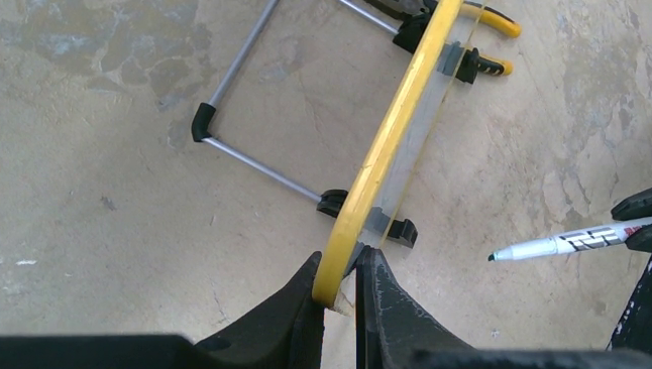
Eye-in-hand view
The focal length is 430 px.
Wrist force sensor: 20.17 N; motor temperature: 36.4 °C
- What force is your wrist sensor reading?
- 20.17 N
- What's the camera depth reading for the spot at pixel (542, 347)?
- Around 13.1 inches.
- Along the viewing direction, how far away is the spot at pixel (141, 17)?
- That's 12.2 inches.
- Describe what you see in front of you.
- My dark jaws are at the end of a long yellow strip with a clear panel along it, which is joined to a metal tube frame with black fittings. On the right, a white marker with a green tip is held by something black. Everything is seen from above against a worn, greyish-beige surface.
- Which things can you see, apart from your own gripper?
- Yellow strip with clear panel, metal tube frame, marker
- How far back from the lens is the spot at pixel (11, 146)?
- About 11.0 inches from the camera.
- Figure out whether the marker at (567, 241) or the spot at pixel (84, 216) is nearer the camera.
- I'd say the marker at (567, 241).
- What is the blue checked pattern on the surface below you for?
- The surface has no blue checked pattern; it is a plain greyish-beige with worn, blotchy patches.
